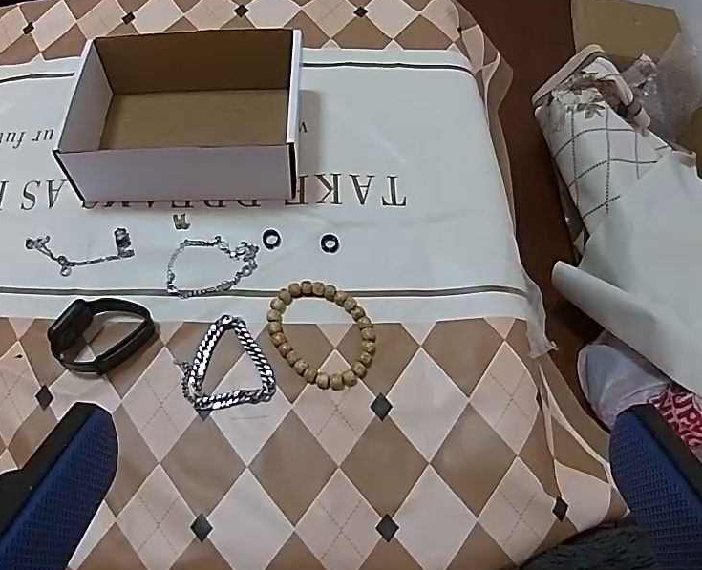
[request] Depth of the black wristband at [101, 336] from the viewer?
[reply] 40.8 cm
[request] Need depth of the checkered tablecloth at [330, 498] from the camera.
[reply] 37.4 cm
[request] The open cardboard box at [178, 171] — depth?
[reply] 41.6 cm
[request] Please report the distance between the lens and the spot at [482, 214].
[reply] 46.5 cm
[request] Depth reading at the spot at [337, 70]?
[reply] 51.7 cm
[request] If I'm looking through this camera, how far away is the spot at [305, 43]?
[reply] 52.9 cm
[request] Relative to the spot at [446, 11], how far back does the spot at [547, 42] sit?
[reply] 63.3 cm
[request] Checking: how far is the spot at [131, 520] from my camera right now?
[reply] 35.8 cm
